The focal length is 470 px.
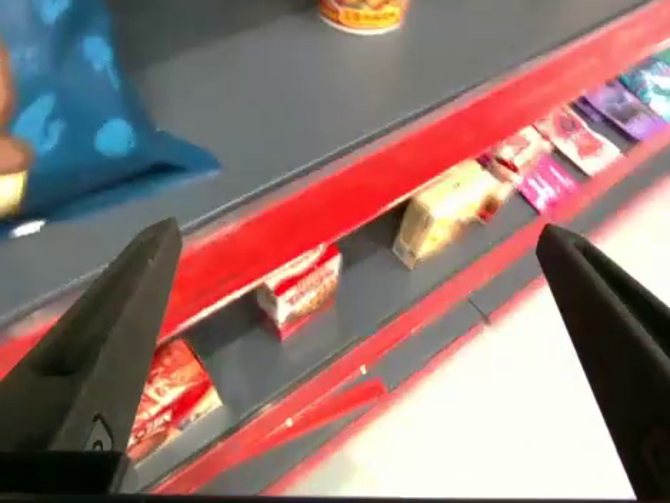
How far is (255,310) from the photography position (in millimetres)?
667

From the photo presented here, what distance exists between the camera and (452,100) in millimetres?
302

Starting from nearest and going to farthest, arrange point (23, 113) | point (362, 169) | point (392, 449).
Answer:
point (23, 113), point (362, 169), point (392, 449)

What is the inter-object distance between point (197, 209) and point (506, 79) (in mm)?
220

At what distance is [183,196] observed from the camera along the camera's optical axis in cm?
24.7

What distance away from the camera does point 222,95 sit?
11.42 inches

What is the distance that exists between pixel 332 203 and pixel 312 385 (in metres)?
0.436

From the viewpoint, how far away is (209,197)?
0.247m

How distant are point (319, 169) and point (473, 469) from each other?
3.147 ft

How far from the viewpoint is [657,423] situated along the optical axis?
0.255 feet

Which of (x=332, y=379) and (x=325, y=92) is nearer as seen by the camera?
(x=325, y=92)

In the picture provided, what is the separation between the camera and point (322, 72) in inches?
12.06

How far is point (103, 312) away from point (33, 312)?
0.155m

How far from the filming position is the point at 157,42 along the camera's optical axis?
315 mm

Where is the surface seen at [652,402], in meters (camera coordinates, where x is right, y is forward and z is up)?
(0.053, 0.079, -0.025)

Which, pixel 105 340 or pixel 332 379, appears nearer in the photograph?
pixel 105 340

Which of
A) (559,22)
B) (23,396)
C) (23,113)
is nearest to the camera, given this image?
(23,396)

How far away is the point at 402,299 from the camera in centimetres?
70.6

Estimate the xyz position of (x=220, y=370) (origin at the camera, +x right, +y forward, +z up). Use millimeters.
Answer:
(-150, 624, -156)

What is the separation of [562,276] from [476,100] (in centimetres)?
22.4

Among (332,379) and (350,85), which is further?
(332,379)

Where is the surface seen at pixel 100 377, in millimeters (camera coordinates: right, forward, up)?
(-39, 78, -21)

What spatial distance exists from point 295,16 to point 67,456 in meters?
0.341
